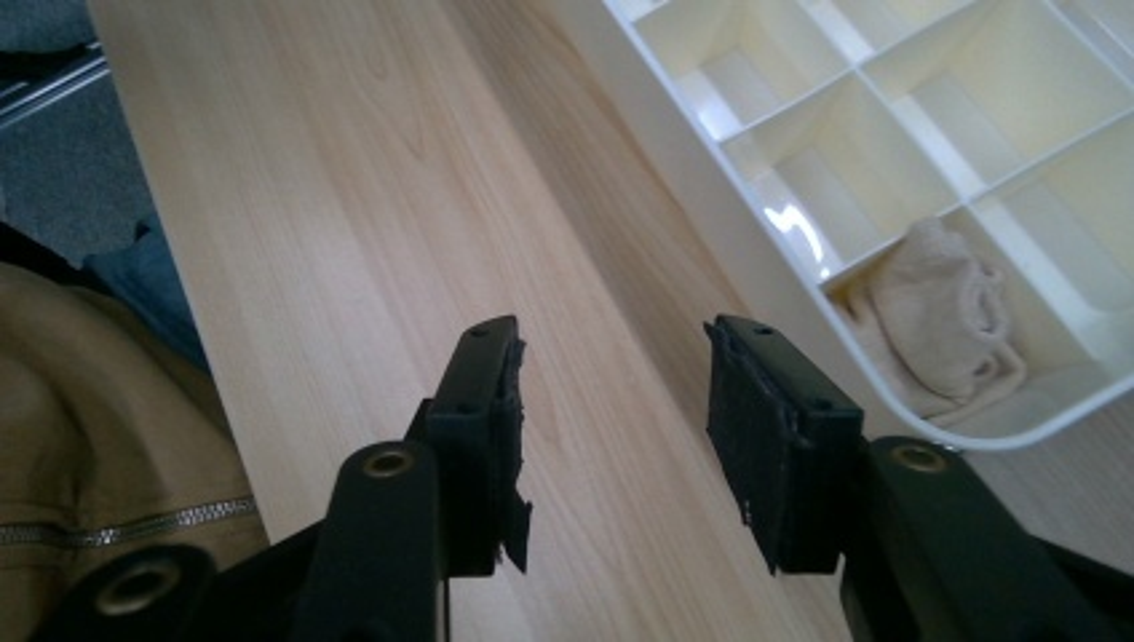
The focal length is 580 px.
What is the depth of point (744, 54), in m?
0.251
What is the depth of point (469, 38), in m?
0.276
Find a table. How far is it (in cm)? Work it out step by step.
Position in the image: (335, 201)
Edges: (226, 403), (696, 240)
Size in the image = √((696 − 226)² + (403 − 240)²) = 497 px
Actual size ≈ 21.2 cm
Distance from the camera = focal length × actual size ÷ size in the image = 580 × 21.2 ÷ 497 = 24.7 cm
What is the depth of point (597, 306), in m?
0.238
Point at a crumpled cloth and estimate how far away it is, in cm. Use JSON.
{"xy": [945, 314], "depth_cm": 17.6}
